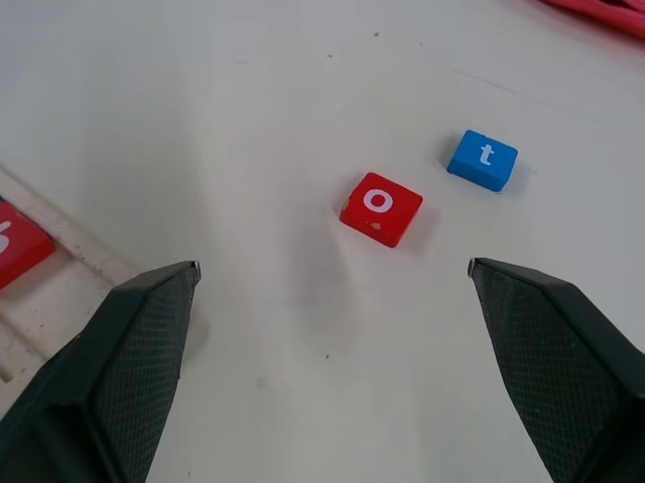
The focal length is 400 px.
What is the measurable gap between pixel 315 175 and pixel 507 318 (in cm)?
13.8

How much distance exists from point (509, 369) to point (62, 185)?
0.20 m

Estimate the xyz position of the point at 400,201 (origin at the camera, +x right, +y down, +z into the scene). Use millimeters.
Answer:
(40, -19, 191)

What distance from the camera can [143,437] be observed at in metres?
0.07

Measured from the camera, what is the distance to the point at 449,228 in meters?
0.19

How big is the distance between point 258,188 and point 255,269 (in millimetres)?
46

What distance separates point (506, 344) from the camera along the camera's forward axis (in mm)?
86

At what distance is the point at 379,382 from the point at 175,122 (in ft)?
0.57

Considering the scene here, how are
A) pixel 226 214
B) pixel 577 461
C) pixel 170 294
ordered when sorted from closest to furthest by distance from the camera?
pixel 577 461
pixel 170 294
pixel 226 214

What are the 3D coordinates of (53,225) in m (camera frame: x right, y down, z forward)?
(-0.117, -0.007, 0.176)

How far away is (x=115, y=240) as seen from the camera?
0.574 feet

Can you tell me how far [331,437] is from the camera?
13.8cm

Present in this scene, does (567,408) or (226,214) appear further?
(226,214)

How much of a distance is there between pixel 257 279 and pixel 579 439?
5.04 inches

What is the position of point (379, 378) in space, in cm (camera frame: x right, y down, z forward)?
(2.4, 5.2, 15.1)

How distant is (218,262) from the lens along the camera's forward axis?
0.570 feet

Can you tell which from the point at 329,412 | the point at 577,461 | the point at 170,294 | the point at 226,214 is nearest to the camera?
the point at 577,461

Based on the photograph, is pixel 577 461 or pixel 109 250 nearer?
pixel 577 461

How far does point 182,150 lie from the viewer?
211 millimetres

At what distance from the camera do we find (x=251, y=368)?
14.9 centimetres

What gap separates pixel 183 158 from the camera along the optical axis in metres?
0.21

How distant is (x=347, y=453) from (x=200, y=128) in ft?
0.58
